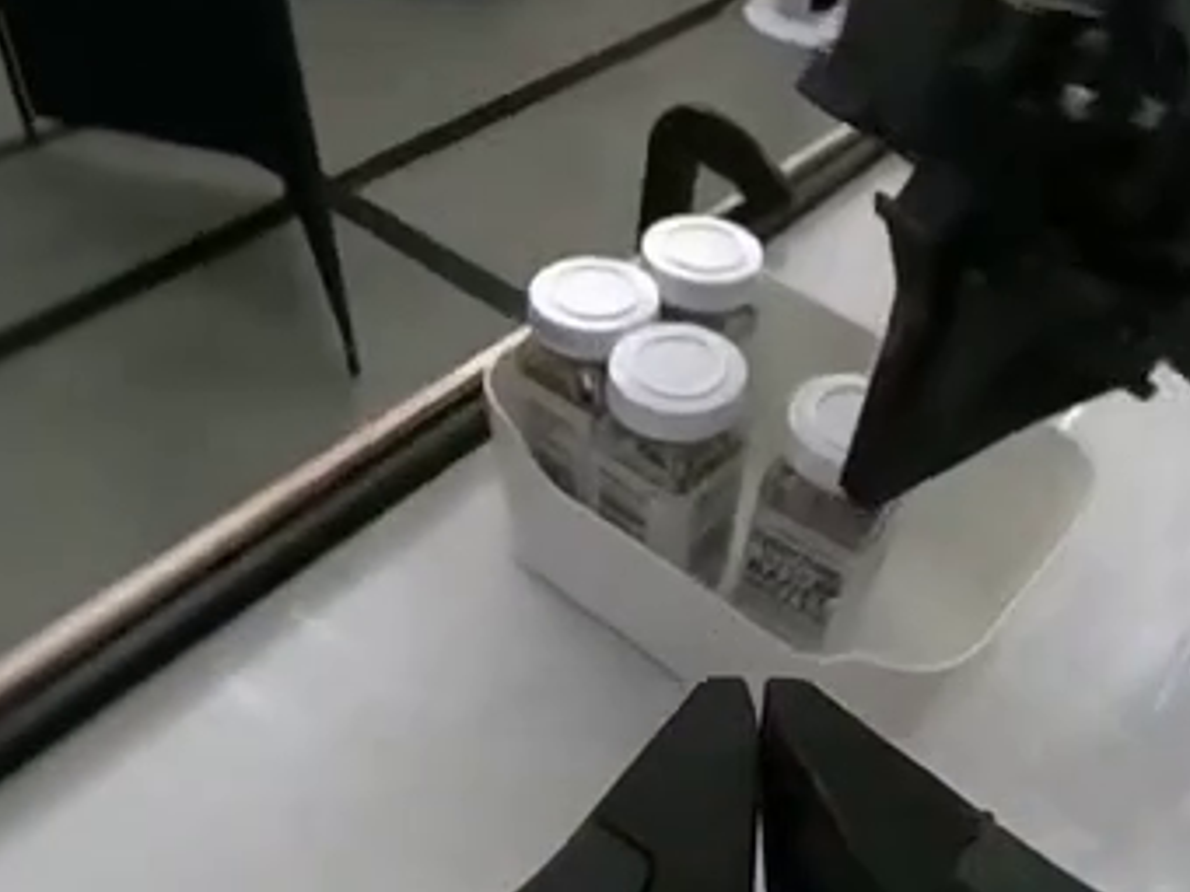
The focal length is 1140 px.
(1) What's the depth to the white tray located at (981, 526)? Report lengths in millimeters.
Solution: About 438 millimeters.
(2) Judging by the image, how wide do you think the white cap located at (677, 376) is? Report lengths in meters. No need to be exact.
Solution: About 0.04 meters.
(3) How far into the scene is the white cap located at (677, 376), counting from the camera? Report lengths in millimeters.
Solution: About 353 millimeters.
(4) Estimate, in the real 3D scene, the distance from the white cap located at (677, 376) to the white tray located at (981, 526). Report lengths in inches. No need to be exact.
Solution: About 6 inches.
